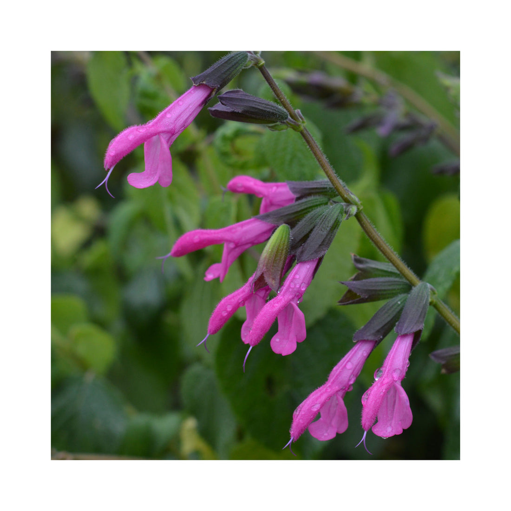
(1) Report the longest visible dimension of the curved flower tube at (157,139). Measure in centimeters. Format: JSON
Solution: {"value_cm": 3.0}
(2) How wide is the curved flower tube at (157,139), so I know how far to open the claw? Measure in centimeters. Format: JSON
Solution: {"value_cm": 1.0}
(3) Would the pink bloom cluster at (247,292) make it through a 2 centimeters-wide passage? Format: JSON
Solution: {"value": false}
